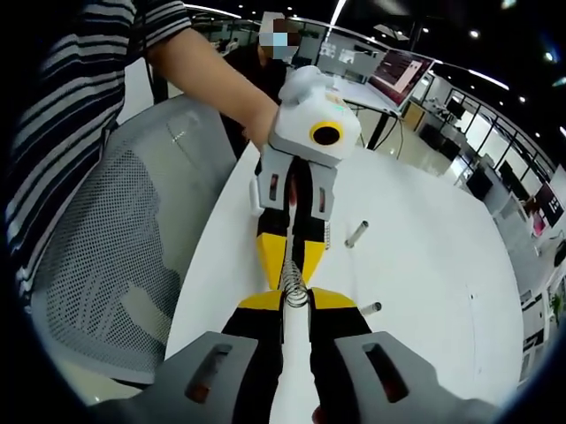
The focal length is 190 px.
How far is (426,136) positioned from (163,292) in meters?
5.34

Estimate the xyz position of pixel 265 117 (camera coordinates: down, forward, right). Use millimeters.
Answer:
(-114, 209, -30)

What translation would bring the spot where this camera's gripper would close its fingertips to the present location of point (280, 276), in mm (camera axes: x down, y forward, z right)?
(-5, 25, -12)

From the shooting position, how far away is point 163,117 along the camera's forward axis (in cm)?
20.3

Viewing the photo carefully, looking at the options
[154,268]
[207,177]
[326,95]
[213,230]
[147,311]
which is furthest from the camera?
[207,177]

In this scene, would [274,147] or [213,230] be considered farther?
[213,230]

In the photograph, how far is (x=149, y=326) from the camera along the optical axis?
151 millimetres

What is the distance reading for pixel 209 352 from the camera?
45mm

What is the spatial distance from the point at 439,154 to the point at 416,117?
1115 millimetres

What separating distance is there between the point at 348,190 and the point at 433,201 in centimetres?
32.6

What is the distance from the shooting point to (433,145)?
11.449ft

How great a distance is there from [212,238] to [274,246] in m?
0.15

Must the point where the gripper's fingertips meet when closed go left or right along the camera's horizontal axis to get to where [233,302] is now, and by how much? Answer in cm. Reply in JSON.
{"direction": "left", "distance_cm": 7.5}

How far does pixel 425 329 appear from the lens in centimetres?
20.5

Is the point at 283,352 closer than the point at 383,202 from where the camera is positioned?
Yes

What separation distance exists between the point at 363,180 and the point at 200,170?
0.36 metres

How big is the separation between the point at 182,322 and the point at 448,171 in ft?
15.17

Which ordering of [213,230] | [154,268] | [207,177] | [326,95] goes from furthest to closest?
[207,177] → [213,230] → [154,268] → [326,95]

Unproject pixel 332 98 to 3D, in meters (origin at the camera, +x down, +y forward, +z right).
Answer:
(-0.095, 0.137, 0.036)

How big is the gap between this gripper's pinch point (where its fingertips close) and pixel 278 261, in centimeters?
3.3

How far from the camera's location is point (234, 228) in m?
0.28

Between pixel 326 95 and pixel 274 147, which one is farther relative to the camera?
pixel 274 147

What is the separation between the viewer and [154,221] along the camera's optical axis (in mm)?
208

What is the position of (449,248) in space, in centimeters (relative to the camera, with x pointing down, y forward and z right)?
(9.9, 34.2, 40.5)

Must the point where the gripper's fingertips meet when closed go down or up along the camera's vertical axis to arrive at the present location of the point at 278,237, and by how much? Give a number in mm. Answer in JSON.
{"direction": "up", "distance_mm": 39}

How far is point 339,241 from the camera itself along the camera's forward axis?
0.977 feet

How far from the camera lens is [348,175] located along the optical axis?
43.2 centimetres
